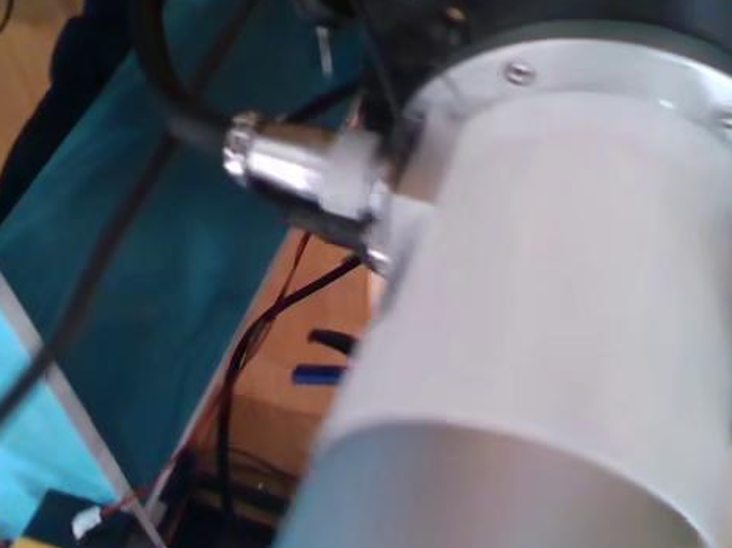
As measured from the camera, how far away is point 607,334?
200mm

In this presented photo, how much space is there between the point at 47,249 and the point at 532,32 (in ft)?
2.417

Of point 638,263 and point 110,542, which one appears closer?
point 638,263

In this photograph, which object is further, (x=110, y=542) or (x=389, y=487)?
(x=110, y=542)

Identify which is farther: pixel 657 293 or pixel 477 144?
pixel 477 144

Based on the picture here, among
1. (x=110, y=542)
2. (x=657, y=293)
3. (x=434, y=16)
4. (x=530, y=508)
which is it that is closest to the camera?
(x=530, y=508)

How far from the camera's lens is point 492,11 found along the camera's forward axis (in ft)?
0.773

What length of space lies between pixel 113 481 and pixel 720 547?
625 millimetres

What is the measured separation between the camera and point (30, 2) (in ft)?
4.632

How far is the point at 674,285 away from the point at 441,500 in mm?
75

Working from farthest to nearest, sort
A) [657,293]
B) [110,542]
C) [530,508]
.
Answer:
[110,542] > [657,293] > [530,508]

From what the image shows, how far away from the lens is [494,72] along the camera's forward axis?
25.4 cm

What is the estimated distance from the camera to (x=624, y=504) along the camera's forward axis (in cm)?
18.0

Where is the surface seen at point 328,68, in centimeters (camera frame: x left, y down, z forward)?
(4.5, -24.9, 114.7)

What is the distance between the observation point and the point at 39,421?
2.277 ft

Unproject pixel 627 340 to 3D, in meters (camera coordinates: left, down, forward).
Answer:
(-0.054, 0.014, 0.200)

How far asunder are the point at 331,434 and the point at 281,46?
3.051ft

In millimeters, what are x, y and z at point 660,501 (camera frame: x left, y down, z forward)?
(-56, 43, 185)

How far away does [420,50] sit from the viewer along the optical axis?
0.830 feet

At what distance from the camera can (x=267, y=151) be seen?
27.0cm

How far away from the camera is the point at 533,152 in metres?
0.233

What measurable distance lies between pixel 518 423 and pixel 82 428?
1.860ft
